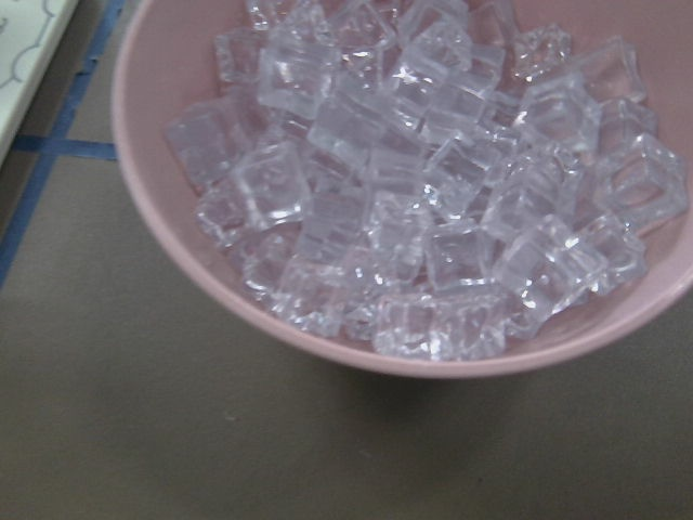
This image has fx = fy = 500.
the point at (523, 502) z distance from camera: 7.9 inches.
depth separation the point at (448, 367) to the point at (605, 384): 3.6 inches.
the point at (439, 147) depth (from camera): 7.7 inches.
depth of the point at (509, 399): 8.5 inches.
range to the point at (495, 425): 8.3 inches.
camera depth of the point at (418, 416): 8.4 inches.
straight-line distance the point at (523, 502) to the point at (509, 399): 1.6 inches.
